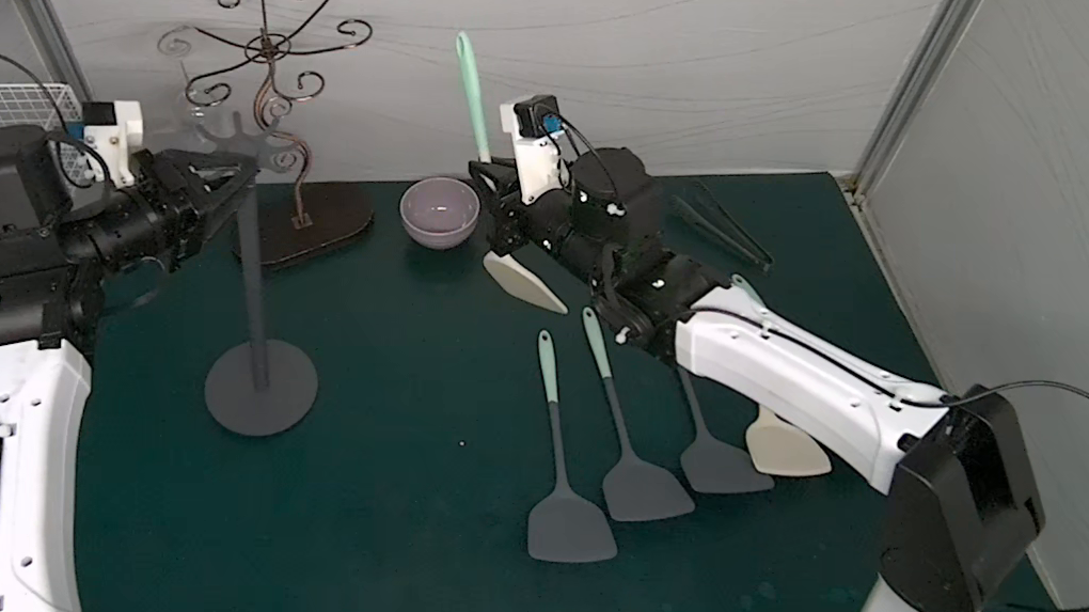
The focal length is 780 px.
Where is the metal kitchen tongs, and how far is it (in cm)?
(764, 260), 114.3 cm
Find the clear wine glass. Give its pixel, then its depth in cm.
(176, 42), 93.7 cm
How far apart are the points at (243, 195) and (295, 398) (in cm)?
37.7
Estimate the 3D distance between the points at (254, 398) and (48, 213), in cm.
48.7
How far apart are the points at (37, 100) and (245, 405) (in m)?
0.496
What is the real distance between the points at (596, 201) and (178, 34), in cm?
59.8
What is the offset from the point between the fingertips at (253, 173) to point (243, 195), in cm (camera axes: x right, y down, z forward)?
-0.9, 2.0, 0.1
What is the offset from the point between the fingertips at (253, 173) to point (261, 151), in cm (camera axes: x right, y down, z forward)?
0.4, -2.1, 0.9
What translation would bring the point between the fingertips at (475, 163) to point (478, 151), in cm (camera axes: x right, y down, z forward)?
0.3, -1.0, -2.2
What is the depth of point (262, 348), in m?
0.926
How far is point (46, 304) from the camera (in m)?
0.497
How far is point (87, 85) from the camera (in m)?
1.107
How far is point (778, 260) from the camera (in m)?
1.134
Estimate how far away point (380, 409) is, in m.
0.978
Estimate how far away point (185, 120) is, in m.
1.011
